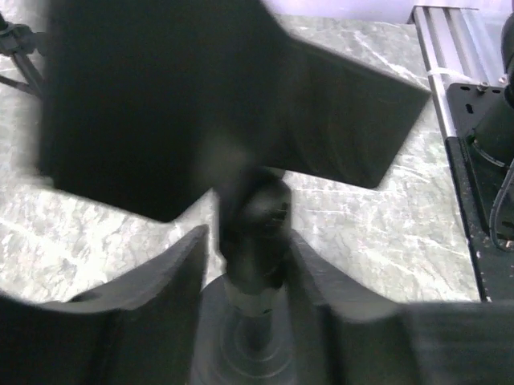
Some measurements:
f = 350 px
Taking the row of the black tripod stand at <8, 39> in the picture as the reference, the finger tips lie below it.
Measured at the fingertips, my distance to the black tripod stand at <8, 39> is 32 centimetres.
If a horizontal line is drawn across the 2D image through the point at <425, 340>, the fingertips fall above it.
